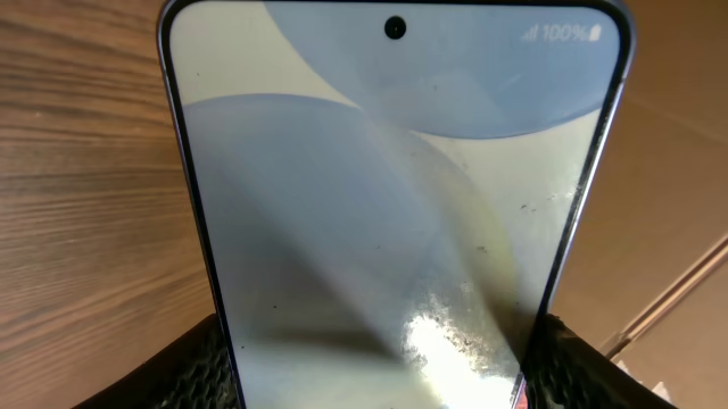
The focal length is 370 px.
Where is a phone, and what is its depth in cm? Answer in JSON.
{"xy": [393, 123], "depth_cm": 6.5}
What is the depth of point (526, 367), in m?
0.090
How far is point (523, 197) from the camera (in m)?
0.068
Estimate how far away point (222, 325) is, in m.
0.086
